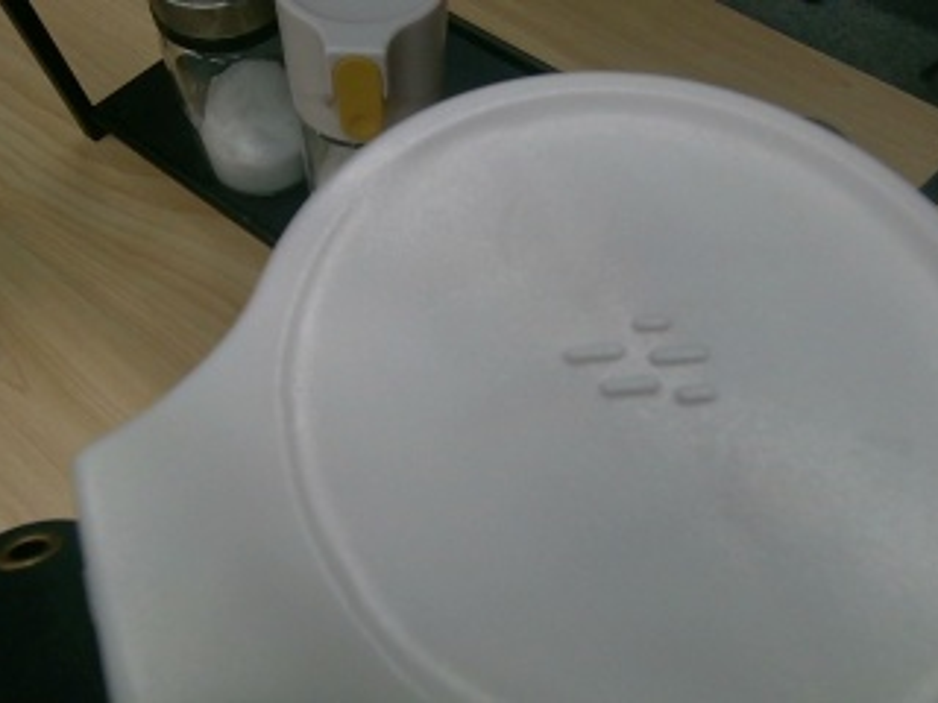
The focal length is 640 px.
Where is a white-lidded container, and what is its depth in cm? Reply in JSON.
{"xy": [364, 45], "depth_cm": 19.8}
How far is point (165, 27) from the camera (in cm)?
25.0
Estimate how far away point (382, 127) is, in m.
0.222
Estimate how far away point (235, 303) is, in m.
0.320
